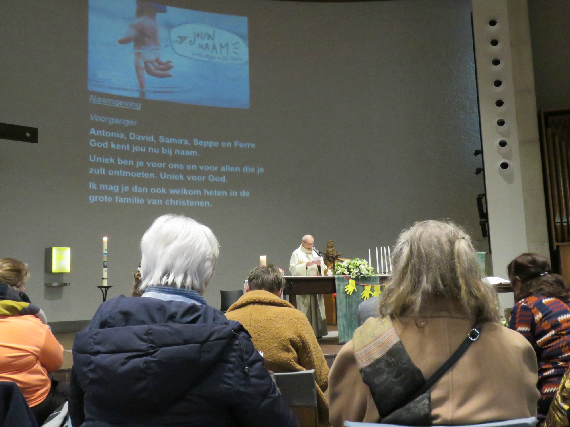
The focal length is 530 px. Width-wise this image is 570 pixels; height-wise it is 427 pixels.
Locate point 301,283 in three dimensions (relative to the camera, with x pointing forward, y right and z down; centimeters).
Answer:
(524, 17, 69)

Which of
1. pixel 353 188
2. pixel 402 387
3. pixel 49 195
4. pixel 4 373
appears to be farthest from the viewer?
pixel 353 188

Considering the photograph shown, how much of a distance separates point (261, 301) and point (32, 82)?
5991 millimetres

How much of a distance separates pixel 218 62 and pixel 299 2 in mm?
1952

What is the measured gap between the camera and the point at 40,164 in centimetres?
697

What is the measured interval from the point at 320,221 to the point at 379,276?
12.1ft

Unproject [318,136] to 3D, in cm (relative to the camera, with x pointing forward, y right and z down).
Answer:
(888, 56, -128)

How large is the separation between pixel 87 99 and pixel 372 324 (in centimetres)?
694

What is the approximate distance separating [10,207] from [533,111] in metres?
7.01

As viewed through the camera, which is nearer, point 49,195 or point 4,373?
point 4,373

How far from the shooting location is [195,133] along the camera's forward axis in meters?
8.04

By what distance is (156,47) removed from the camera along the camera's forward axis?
7.81 metres

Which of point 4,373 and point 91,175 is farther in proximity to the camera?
point 91,175

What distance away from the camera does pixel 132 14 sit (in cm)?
775

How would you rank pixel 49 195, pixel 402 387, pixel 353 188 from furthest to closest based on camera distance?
pixel 353 188
pixel 49 195
pixel 402 387

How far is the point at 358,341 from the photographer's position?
1.27m

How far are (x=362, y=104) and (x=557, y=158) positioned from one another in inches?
128

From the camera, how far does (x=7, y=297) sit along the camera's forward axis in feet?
7.47

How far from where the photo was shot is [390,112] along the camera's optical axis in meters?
9.18

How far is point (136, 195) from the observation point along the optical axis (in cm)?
745

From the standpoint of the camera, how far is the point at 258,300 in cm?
241

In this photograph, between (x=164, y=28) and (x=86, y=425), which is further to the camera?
(x=164, y=28)

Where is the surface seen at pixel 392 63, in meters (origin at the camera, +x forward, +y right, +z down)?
(9.24, 1.85, -2.60)
